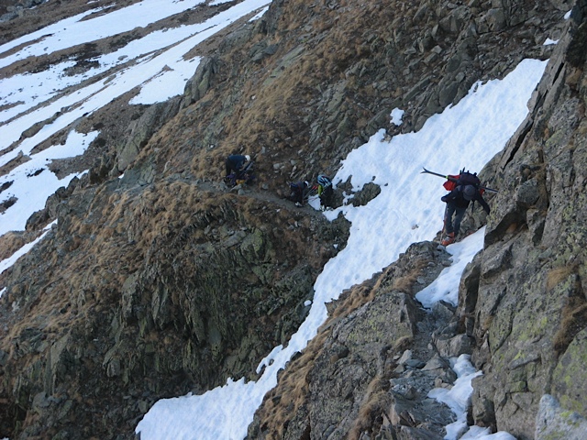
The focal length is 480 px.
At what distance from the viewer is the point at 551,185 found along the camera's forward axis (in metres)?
8.99

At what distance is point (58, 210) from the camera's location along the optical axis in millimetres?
29734

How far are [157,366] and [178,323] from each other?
6.03 feet

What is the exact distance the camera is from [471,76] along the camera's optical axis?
2069 centimetres

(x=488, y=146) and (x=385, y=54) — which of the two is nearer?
(x=488, y=146)

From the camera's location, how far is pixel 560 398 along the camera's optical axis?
6254 mm

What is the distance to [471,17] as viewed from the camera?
21828mm

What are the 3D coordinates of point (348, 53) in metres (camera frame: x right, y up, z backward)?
(2.78, 8.49, -24.56)

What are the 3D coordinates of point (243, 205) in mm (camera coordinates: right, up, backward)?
(-2137, 608, -20594)

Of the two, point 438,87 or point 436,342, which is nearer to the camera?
point 436,342

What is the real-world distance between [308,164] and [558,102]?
1268 cm

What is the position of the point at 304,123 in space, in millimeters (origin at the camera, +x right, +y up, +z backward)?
(558, 4710, -23453)

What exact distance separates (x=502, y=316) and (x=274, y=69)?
2208 centimetres

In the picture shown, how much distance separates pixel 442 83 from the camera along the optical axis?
21.2 meters

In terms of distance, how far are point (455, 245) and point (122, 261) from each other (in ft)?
46.3

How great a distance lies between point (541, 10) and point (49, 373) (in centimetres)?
2518

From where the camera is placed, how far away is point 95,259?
22172 millimetres

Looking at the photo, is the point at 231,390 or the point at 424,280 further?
the point at 231,390

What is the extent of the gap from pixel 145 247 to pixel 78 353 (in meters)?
5.03

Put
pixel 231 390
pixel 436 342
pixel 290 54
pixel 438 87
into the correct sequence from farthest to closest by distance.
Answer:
pixel 290 54
pixel 438 87
pixel 231 390
pixel 436 342

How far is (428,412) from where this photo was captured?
8.10 m

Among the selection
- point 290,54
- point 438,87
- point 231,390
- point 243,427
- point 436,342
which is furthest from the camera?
point 290,54

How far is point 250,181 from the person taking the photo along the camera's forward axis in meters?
21.9
